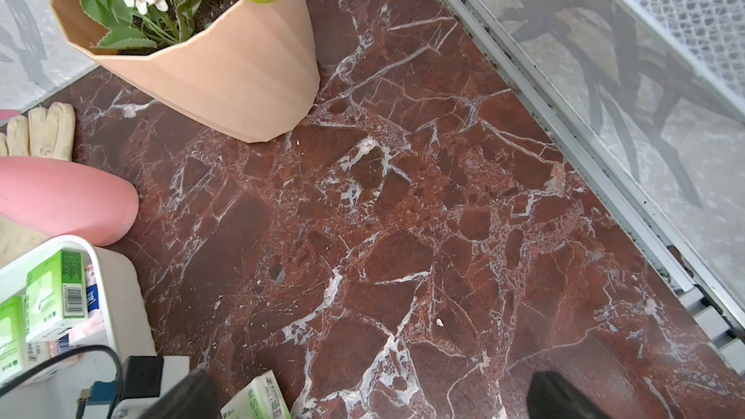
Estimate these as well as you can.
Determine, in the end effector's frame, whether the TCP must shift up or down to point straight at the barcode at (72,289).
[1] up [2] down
2
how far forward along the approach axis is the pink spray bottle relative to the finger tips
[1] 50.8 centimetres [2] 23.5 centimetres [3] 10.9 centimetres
2
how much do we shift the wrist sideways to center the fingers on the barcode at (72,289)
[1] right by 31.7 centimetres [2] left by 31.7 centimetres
2
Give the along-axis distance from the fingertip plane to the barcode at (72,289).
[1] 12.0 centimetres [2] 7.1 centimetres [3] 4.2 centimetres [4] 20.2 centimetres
4
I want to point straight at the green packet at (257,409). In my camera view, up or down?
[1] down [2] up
1
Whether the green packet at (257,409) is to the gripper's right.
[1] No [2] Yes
1
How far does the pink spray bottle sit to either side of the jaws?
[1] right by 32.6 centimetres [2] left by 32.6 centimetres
2
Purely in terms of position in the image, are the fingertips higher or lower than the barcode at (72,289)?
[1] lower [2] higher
1
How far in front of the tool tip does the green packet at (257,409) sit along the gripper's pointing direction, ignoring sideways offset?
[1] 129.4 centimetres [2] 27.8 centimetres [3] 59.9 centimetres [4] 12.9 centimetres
4
